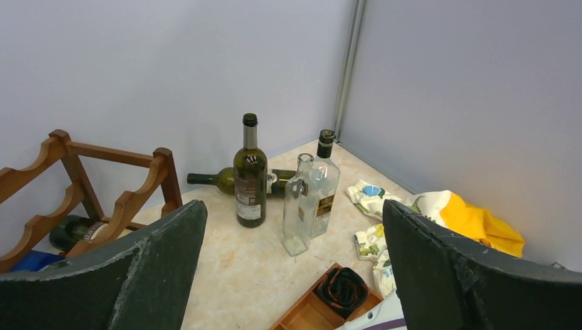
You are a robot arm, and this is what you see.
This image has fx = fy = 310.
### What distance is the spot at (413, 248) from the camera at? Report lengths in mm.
111 millimetres.

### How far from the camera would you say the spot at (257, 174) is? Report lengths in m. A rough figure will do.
0.66 metres.

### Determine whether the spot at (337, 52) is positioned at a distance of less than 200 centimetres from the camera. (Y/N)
Y.

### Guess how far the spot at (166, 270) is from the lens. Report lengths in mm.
104 millimetres.

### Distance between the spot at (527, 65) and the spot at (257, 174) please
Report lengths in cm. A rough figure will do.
61 centimetres.

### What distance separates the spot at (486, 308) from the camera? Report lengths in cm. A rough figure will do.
7 centimetres.

